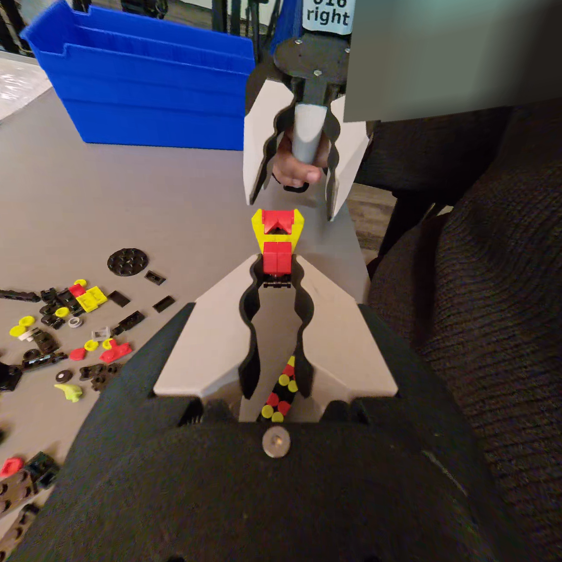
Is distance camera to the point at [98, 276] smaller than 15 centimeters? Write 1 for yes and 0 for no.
0

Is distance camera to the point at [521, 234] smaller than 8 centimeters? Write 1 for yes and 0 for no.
0

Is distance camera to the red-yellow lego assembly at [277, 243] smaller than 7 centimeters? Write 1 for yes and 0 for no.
0

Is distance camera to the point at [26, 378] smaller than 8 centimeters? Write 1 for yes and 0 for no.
0

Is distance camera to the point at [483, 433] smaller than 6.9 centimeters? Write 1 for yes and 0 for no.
0

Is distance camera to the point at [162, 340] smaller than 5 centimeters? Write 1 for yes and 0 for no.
0

